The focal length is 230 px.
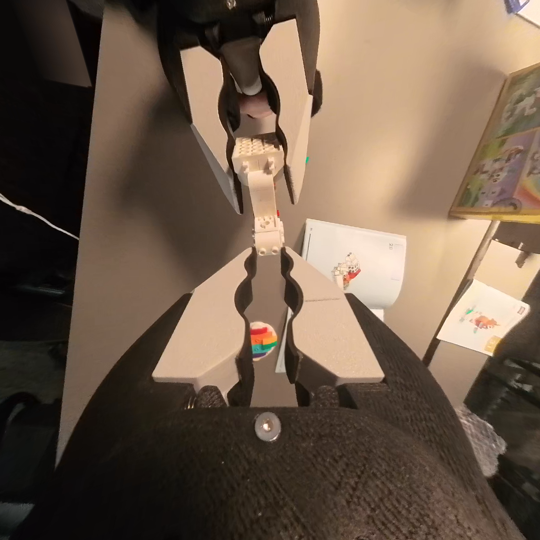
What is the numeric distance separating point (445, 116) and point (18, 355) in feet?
5.335

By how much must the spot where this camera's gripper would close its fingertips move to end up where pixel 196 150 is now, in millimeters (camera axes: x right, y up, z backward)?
(-84, 123, -104)

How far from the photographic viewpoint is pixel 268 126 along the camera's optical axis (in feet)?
0.877

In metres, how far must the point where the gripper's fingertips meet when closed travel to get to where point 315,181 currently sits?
0.187

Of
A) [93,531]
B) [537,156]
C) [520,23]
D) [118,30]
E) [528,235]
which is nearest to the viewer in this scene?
[93,531]

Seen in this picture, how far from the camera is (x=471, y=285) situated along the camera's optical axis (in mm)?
406

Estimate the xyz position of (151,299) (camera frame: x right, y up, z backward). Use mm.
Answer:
(-154, -38, -293)

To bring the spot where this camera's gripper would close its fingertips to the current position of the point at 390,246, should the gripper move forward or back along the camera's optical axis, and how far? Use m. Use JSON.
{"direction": "forward", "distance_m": 0.192}

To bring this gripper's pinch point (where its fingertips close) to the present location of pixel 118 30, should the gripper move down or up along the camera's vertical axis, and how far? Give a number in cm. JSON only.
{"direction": "up", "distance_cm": 21.4}

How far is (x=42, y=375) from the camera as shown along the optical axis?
104.1cm

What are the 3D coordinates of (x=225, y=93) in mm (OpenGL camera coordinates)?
(-29, 114, -146)

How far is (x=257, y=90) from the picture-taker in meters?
0.184

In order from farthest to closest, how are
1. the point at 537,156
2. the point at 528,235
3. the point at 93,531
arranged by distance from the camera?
the point at 528,235
the point at 537,156
the point at 93,531

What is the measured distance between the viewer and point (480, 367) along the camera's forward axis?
0.491 m

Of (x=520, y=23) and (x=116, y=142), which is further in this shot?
(x=520, y=23)

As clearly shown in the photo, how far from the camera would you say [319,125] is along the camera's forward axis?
279 millimetres

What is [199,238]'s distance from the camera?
0.286 m

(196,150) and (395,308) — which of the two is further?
(395,308)

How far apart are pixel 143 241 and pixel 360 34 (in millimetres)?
350

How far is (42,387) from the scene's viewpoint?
41.47 inches

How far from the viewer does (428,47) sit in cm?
28.2

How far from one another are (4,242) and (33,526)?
0.288 m

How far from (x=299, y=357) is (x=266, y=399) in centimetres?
36.7

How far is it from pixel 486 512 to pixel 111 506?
6.8 centimetres

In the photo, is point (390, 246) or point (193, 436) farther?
point (390, 246)

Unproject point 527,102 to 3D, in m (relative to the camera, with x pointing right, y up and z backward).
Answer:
(0.325, 0.211, -0.286)

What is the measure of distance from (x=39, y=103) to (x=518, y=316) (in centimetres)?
77.9
